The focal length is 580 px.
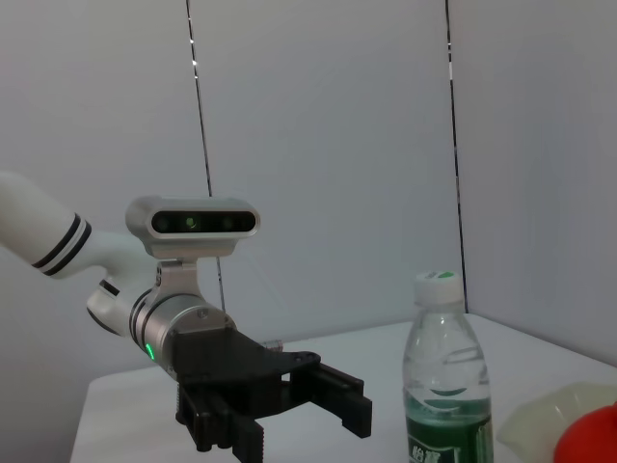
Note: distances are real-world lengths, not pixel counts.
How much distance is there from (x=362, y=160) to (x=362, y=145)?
0.024m

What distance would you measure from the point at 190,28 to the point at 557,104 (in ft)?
1.637

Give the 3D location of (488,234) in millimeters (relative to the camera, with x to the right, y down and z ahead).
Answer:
(265, 3, 897)

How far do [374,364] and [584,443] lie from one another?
0.367m

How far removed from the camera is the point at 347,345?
0.854 m

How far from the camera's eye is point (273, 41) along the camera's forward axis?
853mm

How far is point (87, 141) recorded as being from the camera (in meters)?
0.806

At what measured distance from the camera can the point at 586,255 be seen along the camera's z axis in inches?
28.21

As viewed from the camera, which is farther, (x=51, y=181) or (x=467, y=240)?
(x=467, y=240)

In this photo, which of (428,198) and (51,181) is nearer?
(51,181)

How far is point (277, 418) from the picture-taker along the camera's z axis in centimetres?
62.6

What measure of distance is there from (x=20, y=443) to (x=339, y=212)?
559 mm

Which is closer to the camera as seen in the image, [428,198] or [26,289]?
[26,289]

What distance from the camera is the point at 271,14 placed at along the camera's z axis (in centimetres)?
84.8

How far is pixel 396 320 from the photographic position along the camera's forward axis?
0.954 metres

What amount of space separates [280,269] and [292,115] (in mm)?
235

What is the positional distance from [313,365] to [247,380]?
47 millimetres

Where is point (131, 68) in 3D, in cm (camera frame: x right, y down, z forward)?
(-25.2, -22.6, 81.0)

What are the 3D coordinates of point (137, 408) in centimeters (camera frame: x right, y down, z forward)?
(-20.7, 20.5, 68.7)

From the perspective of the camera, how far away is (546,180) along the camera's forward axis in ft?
2.501

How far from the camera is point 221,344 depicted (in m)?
0.360
